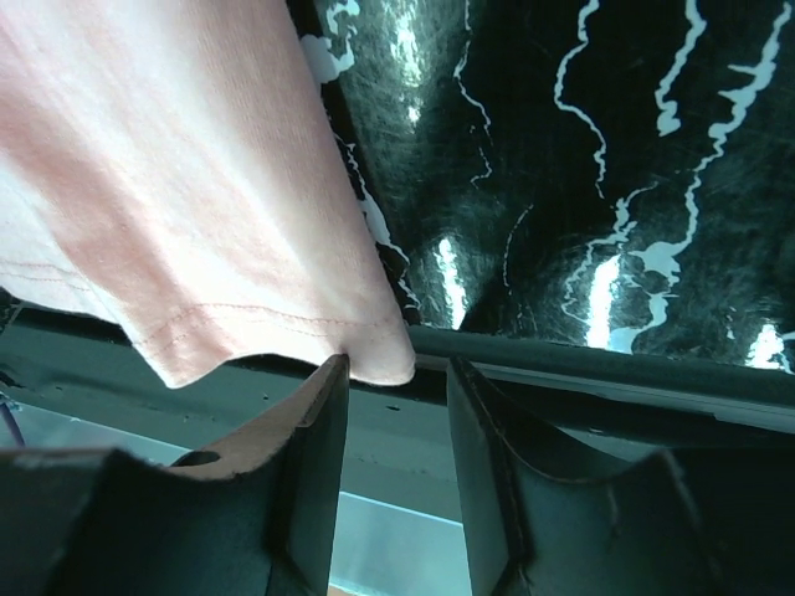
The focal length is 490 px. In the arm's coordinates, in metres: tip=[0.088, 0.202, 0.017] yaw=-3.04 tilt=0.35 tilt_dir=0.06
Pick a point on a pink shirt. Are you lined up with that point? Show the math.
Pink shirt: at (188, 224)
Spot straight below the gripper: (397, 365)
Error right in the picture: about -0.062 m
Error up in the picture: about 0.039 m
Picture right, in the arm's axes = (cos(yaw), sin(yaw)) = (cos(-3.04), sin(-3.04)) = (-0.995, -0.101)
Picture up, in the arm's axes = (-sin(yaw), cos(yaw)) = (0.101, -0.995)
Move = error right * picture right + error up * picture up = -0.062 * (-0.995, -0.101) + 0.039 * (0.101, -0.995) = (0.066, -0.033) m
Target = tip + move = (0.088, 0.202) + (0.066, -0.033) = (0.154, 0.169) m
Length of the move = sqrt(0.066^2 + (-0.033)^2) = 0.074 m
Lined up (within 0.02 m)? 0.074 >= 0.02, so no
